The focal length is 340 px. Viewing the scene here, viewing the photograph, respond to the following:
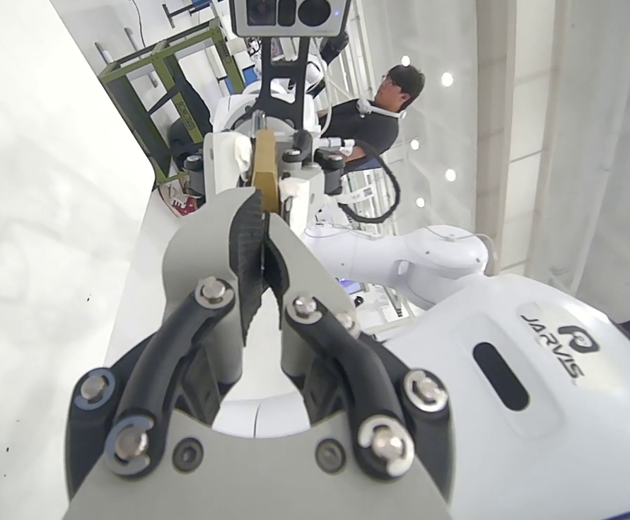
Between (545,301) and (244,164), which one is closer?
(244,164)

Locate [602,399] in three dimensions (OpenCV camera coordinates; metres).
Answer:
(0.238, 0.115, 0.309)

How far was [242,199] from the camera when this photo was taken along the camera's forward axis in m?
0.111

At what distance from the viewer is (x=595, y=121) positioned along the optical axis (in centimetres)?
314.8

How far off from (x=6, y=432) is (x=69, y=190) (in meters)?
0.276

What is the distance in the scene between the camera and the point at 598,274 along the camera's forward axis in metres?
3.969

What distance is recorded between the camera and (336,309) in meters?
0.093

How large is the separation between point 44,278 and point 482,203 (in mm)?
5701

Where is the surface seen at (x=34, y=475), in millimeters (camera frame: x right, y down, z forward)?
(-227, 179, 254)

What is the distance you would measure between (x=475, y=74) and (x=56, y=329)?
502.7 cm

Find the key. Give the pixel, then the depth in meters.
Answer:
(264,228), 0.120 meters

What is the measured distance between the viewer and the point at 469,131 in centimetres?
475.0

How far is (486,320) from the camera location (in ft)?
1.279

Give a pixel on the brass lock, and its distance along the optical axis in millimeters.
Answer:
[264, 172], 130 millimeters

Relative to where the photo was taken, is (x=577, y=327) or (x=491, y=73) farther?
(x=491, y=73)

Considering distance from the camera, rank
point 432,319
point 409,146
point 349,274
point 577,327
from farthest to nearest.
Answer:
point 409,146 > point 349,274 > point 432,319 > point 577,327

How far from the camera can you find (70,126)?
412 millimetres

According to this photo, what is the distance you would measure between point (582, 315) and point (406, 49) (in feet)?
18.896

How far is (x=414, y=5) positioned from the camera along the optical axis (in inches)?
173.46
